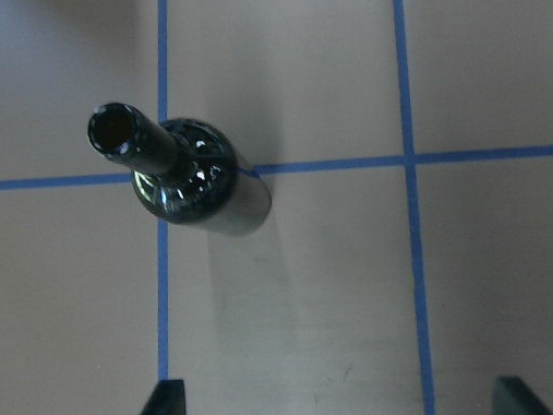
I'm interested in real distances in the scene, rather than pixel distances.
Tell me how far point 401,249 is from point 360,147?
10.3 centimetres

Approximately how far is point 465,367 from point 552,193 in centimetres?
17.4

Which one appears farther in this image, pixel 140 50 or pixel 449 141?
pixel 140 50

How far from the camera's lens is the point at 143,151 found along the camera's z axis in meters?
0.248

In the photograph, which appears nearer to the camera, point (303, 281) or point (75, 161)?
point (303, 281)

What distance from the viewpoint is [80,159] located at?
51.9 centimetres

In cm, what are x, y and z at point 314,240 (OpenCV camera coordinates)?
(3.6, 3.1, 47.2)

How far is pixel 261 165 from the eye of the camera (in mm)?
490

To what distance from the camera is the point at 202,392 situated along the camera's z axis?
0.469 m

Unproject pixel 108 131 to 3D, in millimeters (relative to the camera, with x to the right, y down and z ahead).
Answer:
(-79, -36, 242)

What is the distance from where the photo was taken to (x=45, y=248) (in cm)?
51.2

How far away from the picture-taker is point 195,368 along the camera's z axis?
0.473 metres

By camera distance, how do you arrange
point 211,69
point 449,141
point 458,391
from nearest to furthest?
point 458,391
point 449,141
point 211,69

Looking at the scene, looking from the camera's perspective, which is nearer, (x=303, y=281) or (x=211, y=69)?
(x=303, y=281)

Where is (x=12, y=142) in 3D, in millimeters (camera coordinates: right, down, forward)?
(-273, -67, 533)

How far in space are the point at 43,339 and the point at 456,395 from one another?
0.390 m

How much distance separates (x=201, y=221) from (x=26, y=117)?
0.308 metres

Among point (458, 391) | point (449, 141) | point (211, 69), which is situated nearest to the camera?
point (458, 391)

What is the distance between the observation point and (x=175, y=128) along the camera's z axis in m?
0.315

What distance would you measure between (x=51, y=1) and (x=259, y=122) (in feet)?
0.877

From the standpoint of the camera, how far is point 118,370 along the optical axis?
484mm

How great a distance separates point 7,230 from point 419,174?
1.354 feet

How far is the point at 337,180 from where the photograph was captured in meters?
0.476
